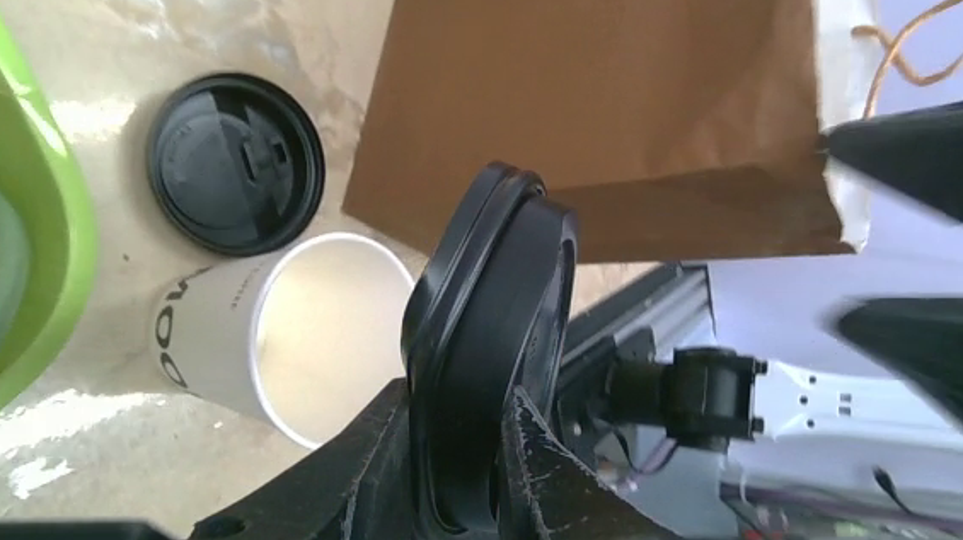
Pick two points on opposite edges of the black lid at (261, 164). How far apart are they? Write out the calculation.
Actual size ≈ 8.8 cm
Opposite edges: (149, 164), (324, 164)
Apparent size = 324 − 149 = 175 px
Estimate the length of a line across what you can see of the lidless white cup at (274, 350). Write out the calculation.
Actual size ≈ 7.6 cm
Opposite edges: (245, 413), (328, 234)
Apparent size = √((328 − 245)² + (413 − 234)²) = 197 px
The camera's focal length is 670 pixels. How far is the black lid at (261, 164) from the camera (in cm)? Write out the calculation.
Distance = focal length × actual size / apparent size = 670 × 8.8 / 175 = 33.7 cm
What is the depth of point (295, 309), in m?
0.352
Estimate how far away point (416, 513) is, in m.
0.138
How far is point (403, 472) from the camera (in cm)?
12.4
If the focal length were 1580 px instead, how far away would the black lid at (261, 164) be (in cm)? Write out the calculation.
Distance = focal length × actual size / apparent size = 1580 × 8.8 / 175 = 79.5 cm
